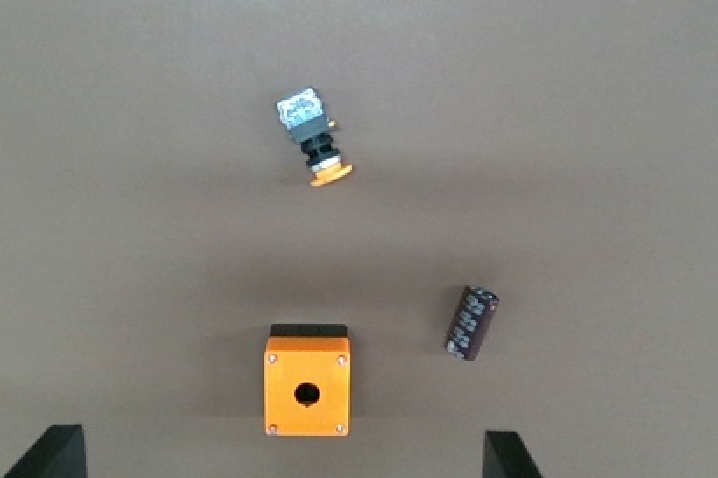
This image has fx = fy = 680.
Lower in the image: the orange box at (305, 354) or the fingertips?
The fingertips.

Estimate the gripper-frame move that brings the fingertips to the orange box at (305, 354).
Left: 1.1 cm, down: 11.6 cm, forward: 39.6 cm.

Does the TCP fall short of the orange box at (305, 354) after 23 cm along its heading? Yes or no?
Yes.

